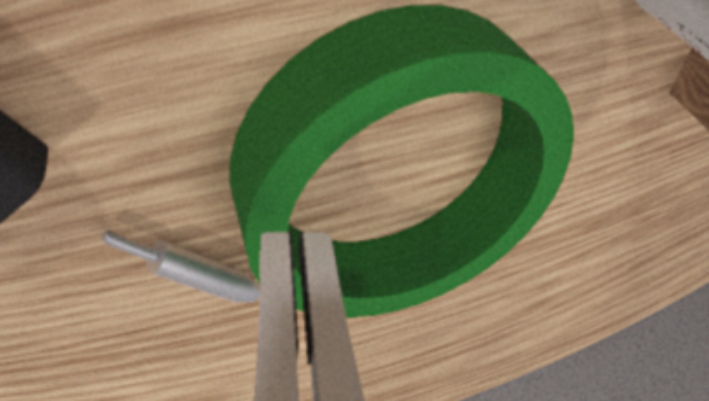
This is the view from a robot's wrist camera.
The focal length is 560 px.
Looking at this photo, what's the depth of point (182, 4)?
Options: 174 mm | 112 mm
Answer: 112 mm
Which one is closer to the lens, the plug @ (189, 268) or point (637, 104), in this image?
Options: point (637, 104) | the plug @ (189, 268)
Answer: the plug @ (189, 268)
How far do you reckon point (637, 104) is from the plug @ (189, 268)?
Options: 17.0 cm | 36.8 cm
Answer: 17.0 cm
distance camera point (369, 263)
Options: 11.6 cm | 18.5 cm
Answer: 18.5 cm
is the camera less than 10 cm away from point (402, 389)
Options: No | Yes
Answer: No
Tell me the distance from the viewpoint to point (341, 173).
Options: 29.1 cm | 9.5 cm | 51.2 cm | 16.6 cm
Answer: 16.6 cm
